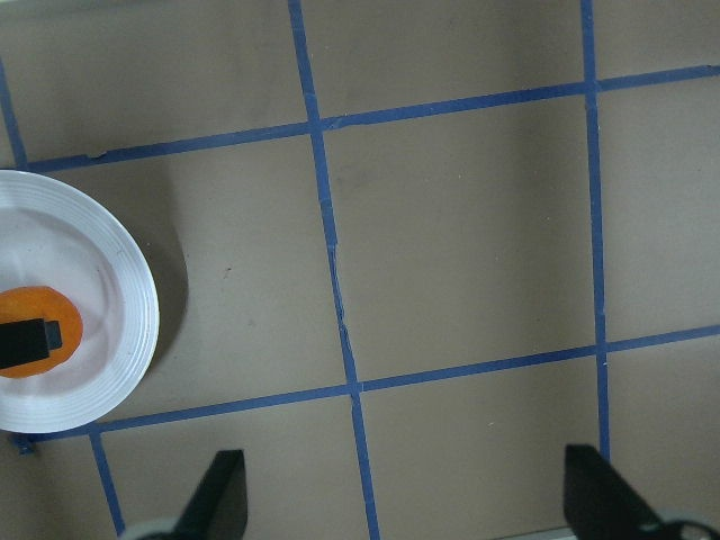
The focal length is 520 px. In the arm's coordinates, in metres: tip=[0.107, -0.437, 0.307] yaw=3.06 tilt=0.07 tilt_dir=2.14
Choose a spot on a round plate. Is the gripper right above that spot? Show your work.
Round plate: at (63, 242)
Going straight down, the gripper lands at: (360, 281)
Offset right in the image ≈ -0.248 m
Offset up in the image ≈ 0.043 m
Image right, in the arm's axes = (cos(yaw), sin(yaw)) = (cos(3.06), sin(3.06)) = (-0.997, 0.082)
Image up, in the arm's axes = (-sin(yaw), cos(yaw)) = (-0.082, -0.997)
Move = offset right · image right + offset up · image up = -0.248 · (-0.997, 0.082) + 0.043 · (-0.082, -0.997) = (0.244, -0.063) m
Target = tip + move = (0.107, -0.437) + (0.244, -0.063) = (0.351, -0.500) m
Distance to move = √(0.244² + (-0.063)²) = 0.252 m
Lined up (within 0.02 m)? 0.252 ≥ 0.02, so no
